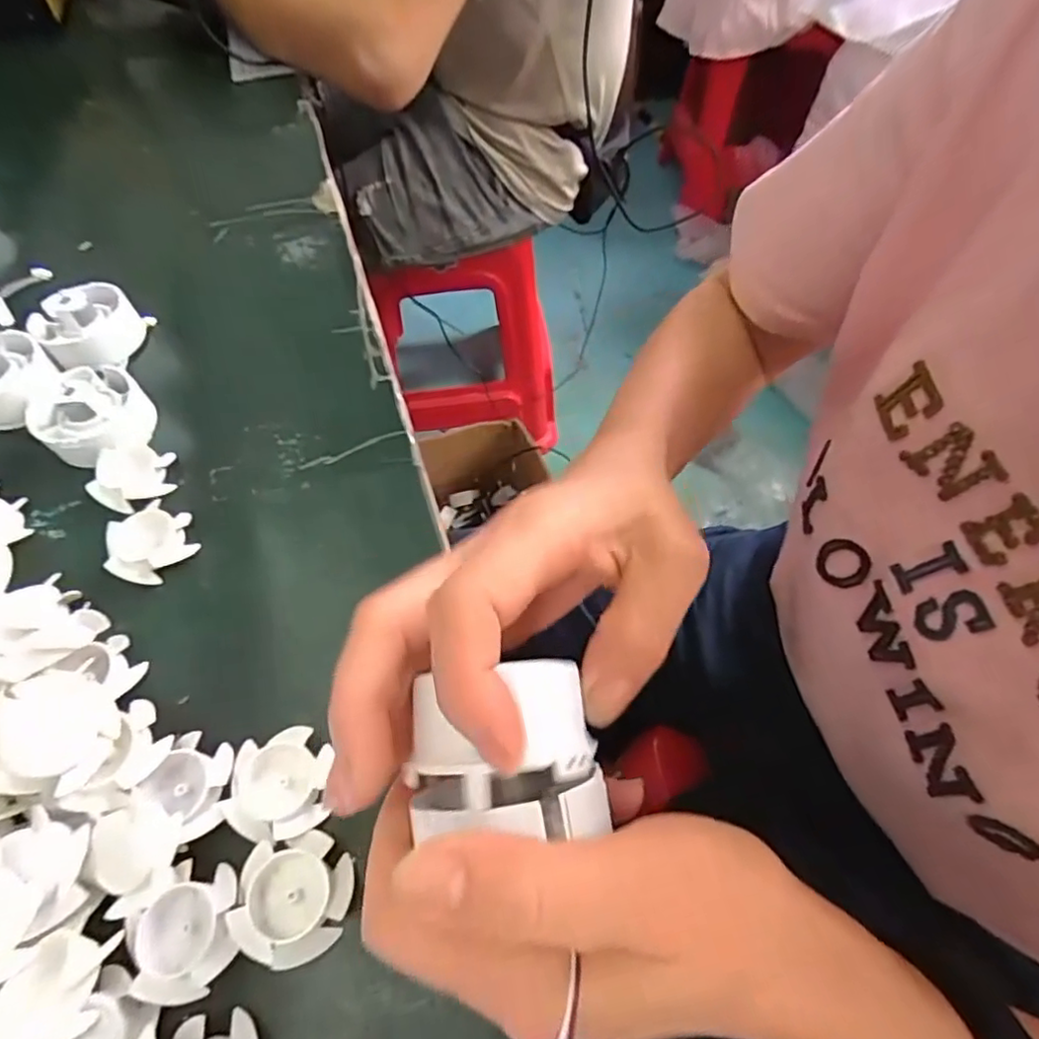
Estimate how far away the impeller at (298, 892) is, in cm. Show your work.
Edge pixels: (291, 841), (290, 970)
Real span ≈ 4.6 cm
Span in the image = √((291 - 290)² + (970 - 841)²) = 129 px
Focal length ≈ 620 px
Distance from the camera = focal length × real span / span in the image = 620 × 4.6 / 129 = 22.1 cm
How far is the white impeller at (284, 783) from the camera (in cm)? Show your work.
Edge pixels: (285, 728), (284, 841)
Real span ≈ 4.4 cm
Span in the image = √((285 - 284)² + (841 - 728)²) = 113 px
Distance from the camera = focal length × real span / span in the image = 620 × 4.4 / 113 = 24.1 cm
